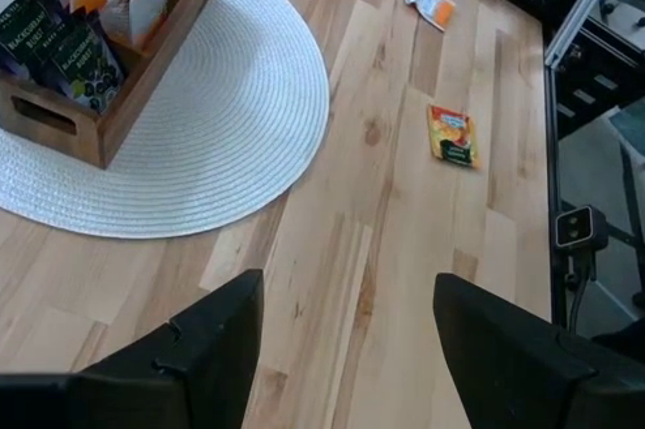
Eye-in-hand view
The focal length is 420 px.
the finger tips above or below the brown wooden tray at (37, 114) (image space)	below
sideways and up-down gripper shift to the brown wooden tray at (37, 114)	left by 20.3 cm; up by 2.6 cm
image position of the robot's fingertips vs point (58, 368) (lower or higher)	higher
